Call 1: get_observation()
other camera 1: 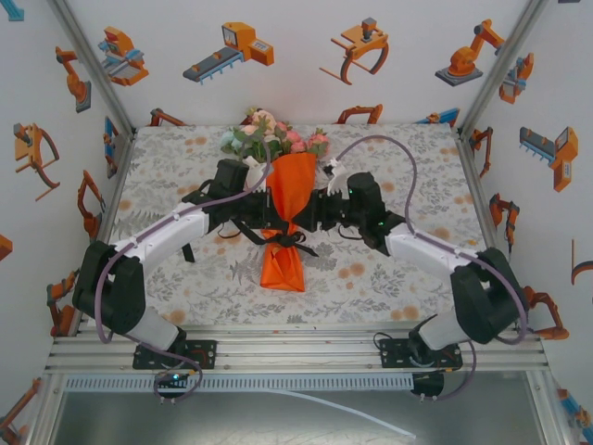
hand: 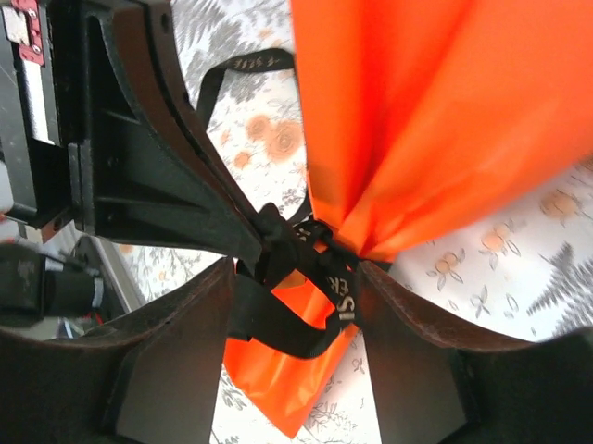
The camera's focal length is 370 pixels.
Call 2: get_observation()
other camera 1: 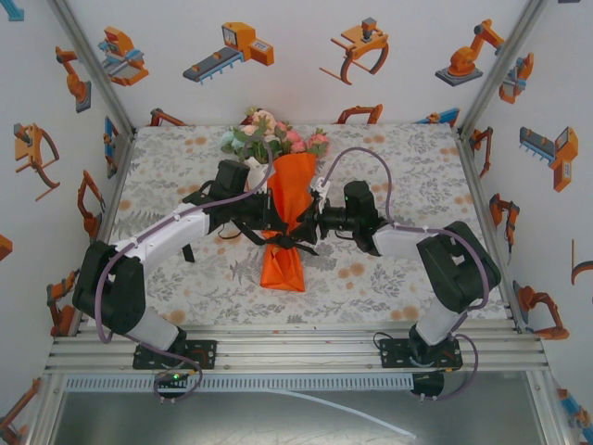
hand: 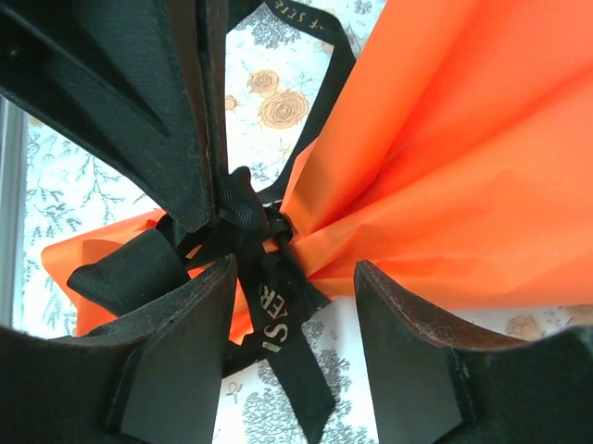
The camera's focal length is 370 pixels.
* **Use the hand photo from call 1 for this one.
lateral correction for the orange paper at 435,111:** Right
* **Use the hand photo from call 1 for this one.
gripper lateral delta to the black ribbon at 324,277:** Right: 0.018 m
